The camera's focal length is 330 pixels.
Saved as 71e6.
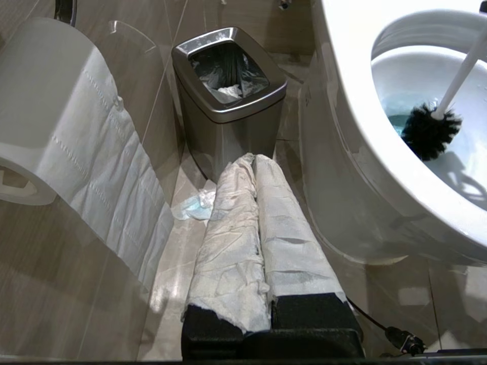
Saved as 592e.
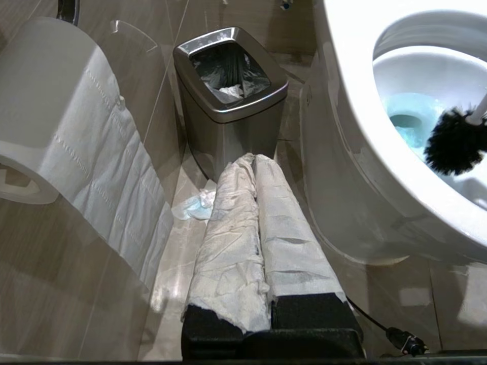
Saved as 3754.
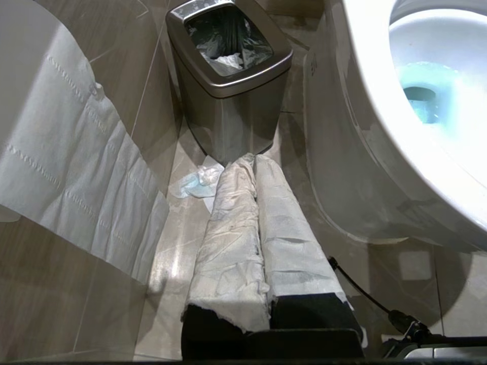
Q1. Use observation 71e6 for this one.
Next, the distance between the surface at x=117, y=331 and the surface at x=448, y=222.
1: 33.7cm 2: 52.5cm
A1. 2

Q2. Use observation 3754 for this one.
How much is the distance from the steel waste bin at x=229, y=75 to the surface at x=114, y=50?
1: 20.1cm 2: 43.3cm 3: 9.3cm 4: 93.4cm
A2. 1

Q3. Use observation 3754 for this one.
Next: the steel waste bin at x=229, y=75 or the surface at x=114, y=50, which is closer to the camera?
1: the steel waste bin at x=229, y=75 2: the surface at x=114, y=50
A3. 2

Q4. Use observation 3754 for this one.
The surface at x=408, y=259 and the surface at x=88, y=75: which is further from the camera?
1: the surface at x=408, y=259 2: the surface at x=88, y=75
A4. 1

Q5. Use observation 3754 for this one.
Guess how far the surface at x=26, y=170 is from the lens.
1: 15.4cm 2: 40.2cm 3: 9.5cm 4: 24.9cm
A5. 1

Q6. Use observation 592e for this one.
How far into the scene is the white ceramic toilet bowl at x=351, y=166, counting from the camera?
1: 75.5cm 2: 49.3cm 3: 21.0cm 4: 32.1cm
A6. 2

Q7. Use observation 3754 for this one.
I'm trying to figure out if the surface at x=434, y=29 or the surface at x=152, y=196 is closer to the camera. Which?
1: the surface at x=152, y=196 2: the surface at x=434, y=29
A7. 1

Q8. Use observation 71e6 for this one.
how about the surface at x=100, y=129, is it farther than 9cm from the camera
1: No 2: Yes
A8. 2

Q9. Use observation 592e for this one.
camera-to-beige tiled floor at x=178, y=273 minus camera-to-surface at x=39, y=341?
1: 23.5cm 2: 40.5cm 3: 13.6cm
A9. 2

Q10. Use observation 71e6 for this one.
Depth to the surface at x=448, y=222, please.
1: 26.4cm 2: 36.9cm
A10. 2

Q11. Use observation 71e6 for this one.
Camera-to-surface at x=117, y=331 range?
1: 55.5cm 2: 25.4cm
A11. 1

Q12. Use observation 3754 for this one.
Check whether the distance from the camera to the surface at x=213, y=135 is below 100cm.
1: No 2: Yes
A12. 2

